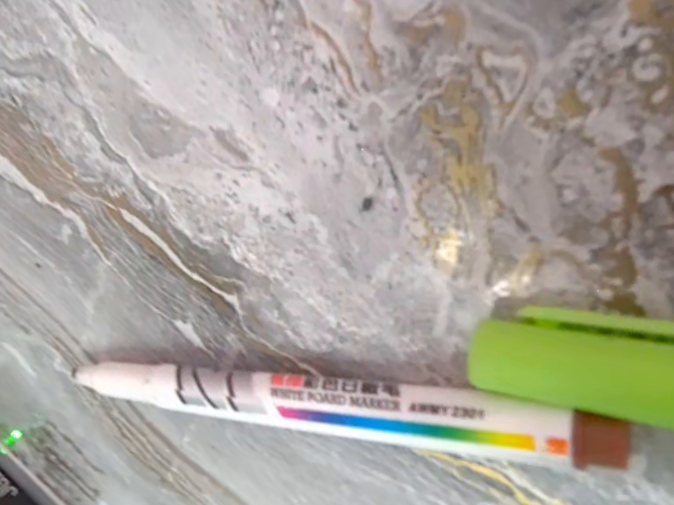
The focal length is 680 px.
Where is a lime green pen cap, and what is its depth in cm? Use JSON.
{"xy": [650, 372], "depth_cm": 9.8}
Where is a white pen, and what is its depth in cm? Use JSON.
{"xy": [436, 419], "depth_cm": 11.9}
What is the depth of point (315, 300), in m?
0.136
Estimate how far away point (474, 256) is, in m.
0.116
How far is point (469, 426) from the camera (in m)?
0.115
